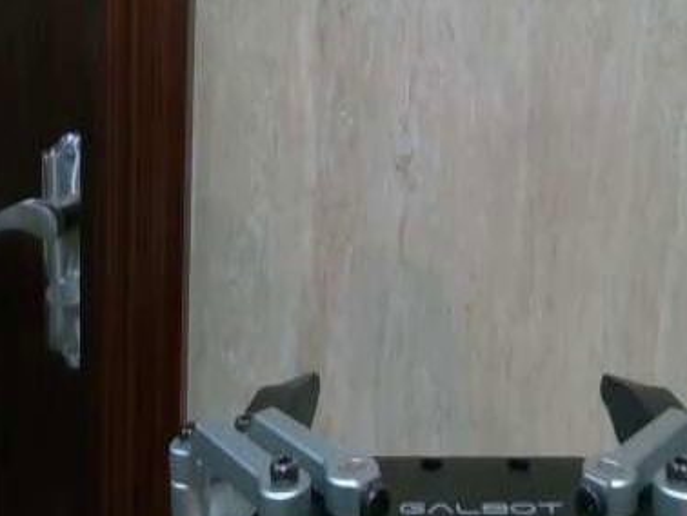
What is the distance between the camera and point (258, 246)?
About 44.1 cm.
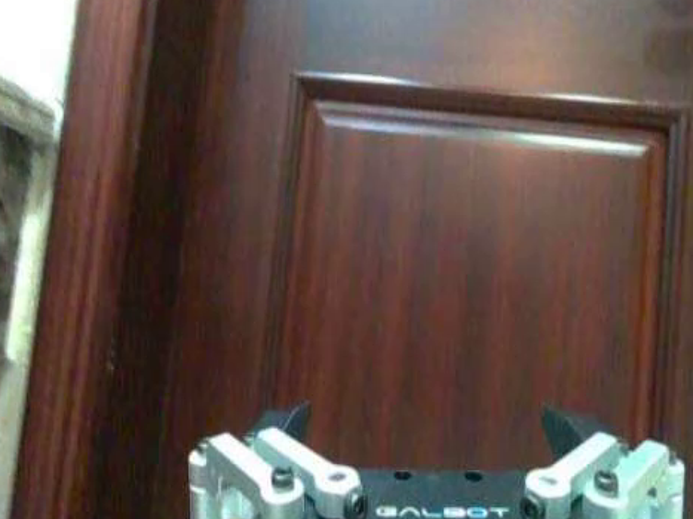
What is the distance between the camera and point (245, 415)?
About 57.4 cm.
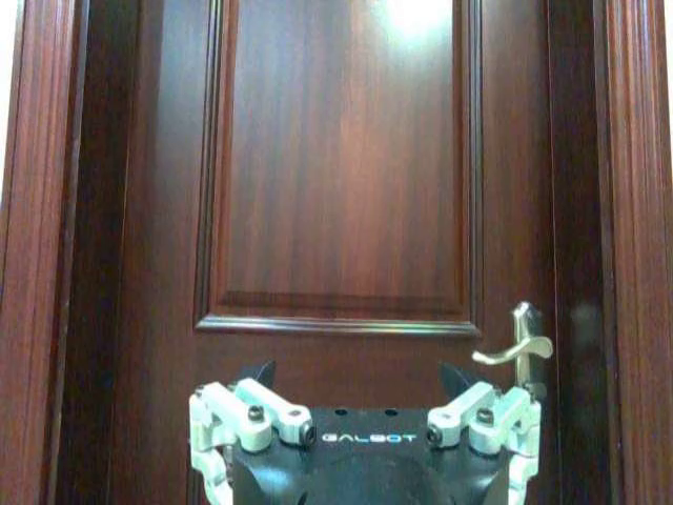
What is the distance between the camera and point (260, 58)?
About 55.7 cm.
